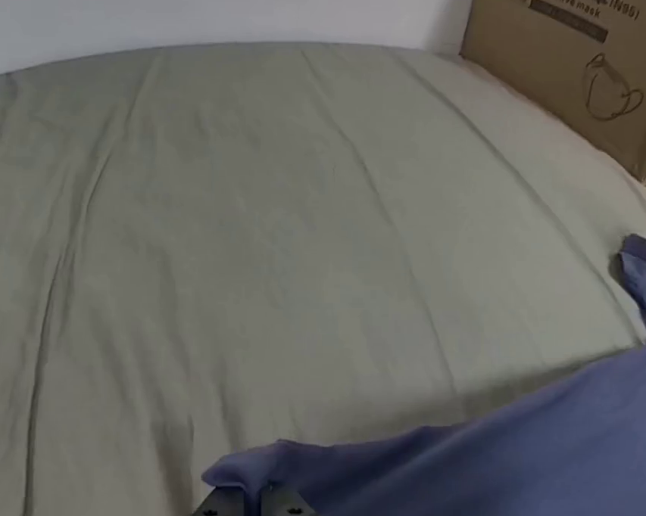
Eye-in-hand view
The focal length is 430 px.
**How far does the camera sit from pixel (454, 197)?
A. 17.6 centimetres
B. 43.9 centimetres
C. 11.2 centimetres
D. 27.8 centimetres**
B

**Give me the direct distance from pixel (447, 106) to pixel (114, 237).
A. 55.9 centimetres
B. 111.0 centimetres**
A

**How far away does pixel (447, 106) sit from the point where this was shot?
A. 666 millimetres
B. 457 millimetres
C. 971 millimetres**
A

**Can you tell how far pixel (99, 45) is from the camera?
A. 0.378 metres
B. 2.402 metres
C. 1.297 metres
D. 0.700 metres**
D

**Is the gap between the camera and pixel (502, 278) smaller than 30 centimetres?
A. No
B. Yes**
A

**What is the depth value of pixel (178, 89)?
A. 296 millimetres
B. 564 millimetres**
B

